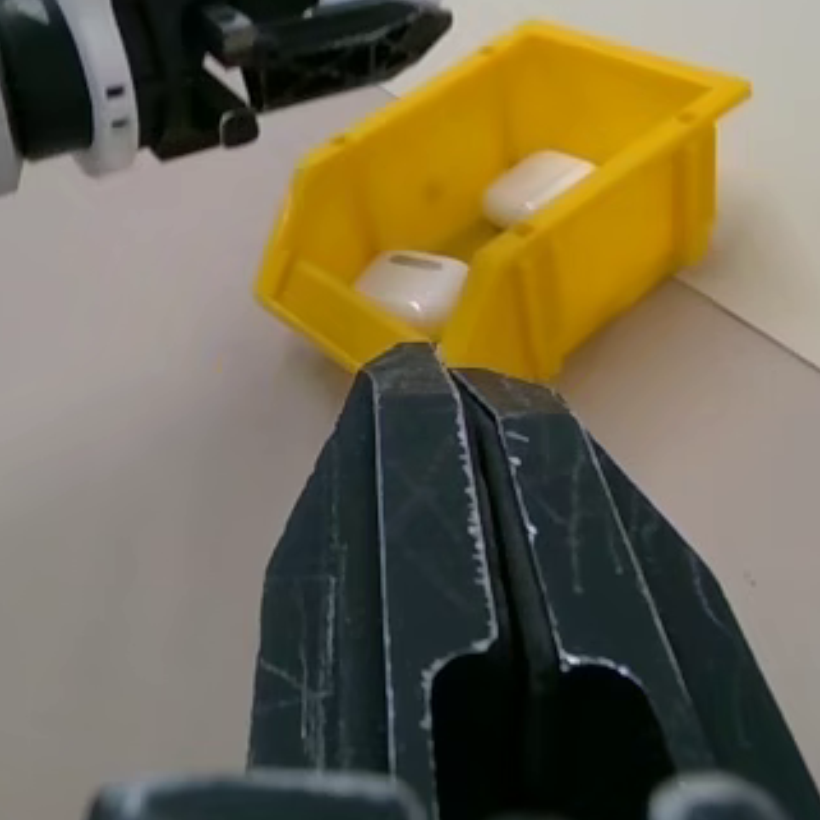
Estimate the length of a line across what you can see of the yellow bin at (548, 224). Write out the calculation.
Real size ≈ 16.2 cm
Edge pixels: (307, 155), (690, 265)
Size in the image = √((690 − 307)² + (265 − 155)²) = 398 px
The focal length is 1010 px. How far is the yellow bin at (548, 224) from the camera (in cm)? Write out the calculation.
Distance from the camera = focal length × real size ÷ size in the image = 1010 × 16.2 ÷ 398 = 41.1 cm
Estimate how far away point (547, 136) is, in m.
0.464
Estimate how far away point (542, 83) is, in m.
0.453
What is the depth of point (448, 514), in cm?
6.6
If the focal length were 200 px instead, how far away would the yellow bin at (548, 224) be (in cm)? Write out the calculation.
Distance from the camera = focal length × real size ÷ size in the image = 200 × 16.2 ÷ 398 = 8.1 cm
